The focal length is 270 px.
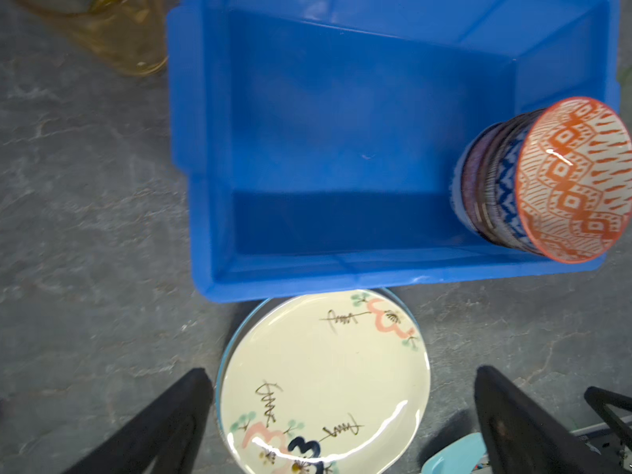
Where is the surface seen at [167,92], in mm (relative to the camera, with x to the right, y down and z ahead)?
(-133, -122, 251)

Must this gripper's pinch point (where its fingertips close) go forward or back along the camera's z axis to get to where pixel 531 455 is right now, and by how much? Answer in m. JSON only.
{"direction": "back", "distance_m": 0.029}

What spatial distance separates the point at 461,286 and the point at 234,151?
11.77 inches

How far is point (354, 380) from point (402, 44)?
338 mm

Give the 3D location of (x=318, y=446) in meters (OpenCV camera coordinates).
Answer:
(0.004, 0.196, 0.272)

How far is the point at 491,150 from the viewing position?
215 mm

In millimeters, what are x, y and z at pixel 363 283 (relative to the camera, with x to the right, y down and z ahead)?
(36, 31, 194)

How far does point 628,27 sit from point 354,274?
54.5cm

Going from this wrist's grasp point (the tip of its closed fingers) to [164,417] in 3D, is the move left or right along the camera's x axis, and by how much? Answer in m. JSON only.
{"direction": "left", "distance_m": 0.048}

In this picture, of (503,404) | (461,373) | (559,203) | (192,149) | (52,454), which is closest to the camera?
(503,404)

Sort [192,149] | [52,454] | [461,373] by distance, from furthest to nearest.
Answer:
1. [461,373]
2. [52,454]
3. [192,149]

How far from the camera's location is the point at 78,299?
0.827 feet

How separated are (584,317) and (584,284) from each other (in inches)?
1.83

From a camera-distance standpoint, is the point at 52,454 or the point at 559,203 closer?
the point at 559,203

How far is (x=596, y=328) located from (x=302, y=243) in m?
0.463

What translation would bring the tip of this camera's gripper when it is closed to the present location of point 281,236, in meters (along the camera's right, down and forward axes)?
(-0.040, -0.050, 0.177)

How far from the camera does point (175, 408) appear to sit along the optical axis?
8.1 cm

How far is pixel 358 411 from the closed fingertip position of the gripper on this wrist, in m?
0.220

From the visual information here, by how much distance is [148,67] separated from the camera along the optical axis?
24.4 centimetres

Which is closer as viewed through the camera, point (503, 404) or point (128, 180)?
point (503, 404)

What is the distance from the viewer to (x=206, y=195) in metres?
0.171

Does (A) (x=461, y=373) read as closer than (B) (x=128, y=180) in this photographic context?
No

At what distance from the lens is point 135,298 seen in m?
0.260

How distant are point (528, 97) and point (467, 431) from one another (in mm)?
399

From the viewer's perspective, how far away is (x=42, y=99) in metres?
0.237

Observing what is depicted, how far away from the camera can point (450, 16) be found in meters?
0.253

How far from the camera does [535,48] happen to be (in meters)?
0.282
